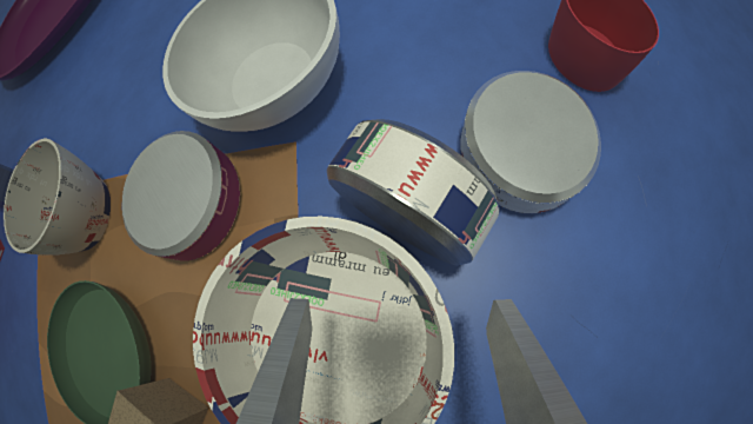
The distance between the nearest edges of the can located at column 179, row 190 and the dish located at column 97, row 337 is 4.5 centimetres.
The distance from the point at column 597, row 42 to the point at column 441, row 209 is 15.5 centimetres.
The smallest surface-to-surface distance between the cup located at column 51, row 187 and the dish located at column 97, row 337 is 2.4 centimetres.
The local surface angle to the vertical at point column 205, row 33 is 15°.
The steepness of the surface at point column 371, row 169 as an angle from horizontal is 19°.
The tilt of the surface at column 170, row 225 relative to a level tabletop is 0°.
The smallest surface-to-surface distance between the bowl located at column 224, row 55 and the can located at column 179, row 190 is 0.9 centimetres.
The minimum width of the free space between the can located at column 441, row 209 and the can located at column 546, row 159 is 1.4 centimetres.
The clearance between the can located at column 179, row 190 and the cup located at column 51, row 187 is 3.6 centimetres.
